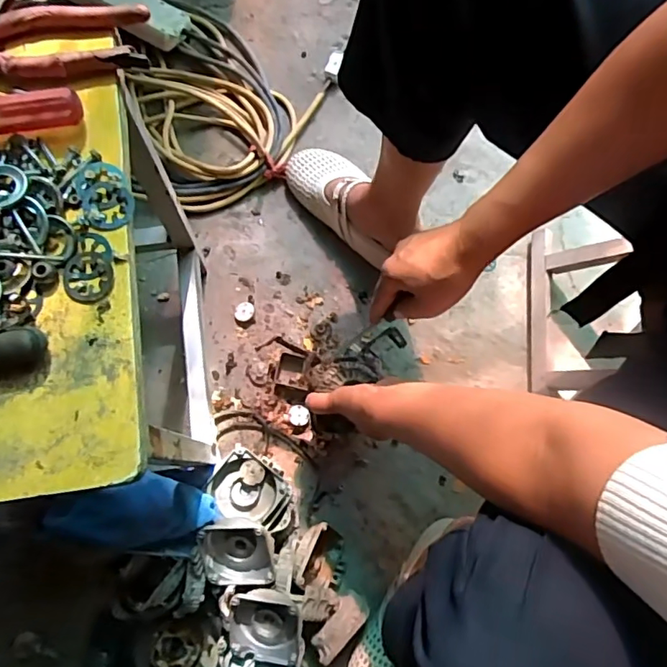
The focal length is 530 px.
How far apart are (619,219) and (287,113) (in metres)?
0.58

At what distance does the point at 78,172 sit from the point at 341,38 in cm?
69.7

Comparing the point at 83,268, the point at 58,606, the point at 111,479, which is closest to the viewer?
the point at 111,479

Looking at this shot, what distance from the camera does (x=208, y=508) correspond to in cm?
59.8

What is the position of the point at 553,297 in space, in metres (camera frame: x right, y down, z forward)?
(0.328, -0.053, 0.789)

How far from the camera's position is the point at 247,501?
644 millimetres

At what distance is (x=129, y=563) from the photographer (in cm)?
59.7

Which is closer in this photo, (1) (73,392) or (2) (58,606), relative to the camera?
(1) (73,392)

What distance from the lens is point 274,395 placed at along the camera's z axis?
0.76 meters

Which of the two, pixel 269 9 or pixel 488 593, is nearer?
pixel 488 593

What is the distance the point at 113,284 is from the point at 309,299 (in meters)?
0.47

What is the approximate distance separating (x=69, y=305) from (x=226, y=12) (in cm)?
76.7

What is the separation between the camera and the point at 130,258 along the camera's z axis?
345 millimetres

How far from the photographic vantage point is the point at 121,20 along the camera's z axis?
376 millimetres

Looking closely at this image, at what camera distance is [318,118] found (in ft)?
2.86

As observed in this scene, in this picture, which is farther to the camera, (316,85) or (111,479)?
(316,85)

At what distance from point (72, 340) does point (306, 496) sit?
0.47m

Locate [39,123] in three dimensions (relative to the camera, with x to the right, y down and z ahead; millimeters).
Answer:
(-195, -139, 351)

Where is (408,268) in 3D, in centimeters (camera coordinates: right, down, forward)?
(6.6, -5.7, 46.5)

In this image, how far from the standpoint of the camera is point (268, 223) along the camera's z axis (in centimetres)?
83.4

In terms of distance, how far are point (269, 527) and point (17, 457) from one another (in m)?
0.37

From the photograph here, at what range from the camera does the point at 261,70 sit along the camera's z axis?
2.873 ft

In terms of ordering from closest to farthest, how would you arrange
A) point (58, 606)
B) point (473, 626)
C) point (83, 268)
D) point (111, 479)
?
point (473, 626) → point (111, 479) → point (83, 268) → point (58, 606)
